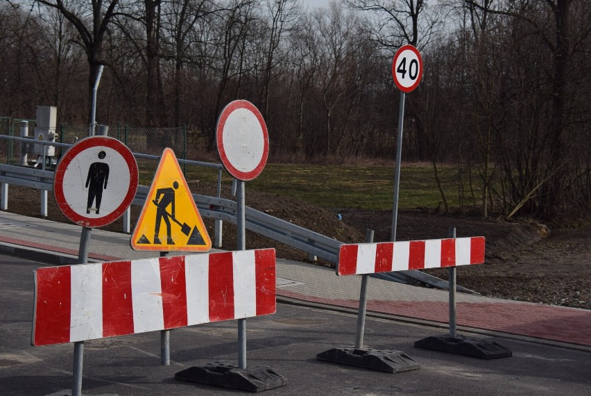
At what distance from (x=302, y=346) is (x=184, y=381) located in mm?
3093

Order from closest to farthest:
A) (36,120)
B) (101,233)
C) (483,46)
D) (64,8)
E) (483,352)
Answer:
(483,352) → (101,233) → (483,46) → (36,120) → (64,8)

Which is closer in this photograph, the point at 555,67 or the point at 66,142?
the point at 555,67

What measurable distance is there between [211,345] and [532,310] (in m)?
6.41

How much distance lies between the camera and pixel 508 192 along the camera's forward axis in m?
42.7

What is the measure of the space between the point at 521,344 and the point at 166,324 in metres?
6.41

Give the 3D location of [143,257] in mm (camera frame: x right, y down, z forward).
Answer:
(-2407, 937, 23575)

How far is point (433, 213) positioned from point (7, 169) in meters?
17.0

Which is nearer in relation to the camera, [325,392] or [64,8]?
[325,392]

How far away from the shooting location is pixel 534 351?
596 inches

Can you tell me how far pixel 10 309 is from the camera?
16.5 meters

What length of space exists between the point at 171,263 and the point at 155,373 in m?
1.93

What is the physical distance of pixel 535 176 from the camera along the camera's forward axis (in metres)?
41.9

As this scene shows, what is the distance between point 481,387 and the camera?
39.3 ft

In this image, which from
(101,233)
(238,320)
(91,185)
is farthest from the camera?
(101,233)

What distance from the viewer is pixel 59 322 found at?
9.00 metres

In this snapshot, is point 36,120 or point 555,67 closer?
point 555,67

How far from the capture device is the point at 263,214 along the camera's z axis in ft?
83.1

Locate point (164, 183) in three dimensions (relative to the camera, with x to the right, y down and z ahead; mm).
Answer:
(-1001, -108, 11363)

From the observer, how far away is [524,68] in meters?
40.7

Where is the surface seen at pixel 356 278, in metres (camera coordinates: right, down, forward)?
(0.94, 1.26, 23.17)

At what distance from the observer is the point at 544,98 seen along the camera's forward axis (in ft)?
135

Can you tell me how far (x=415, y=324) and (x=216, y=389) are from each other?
6.51 meters
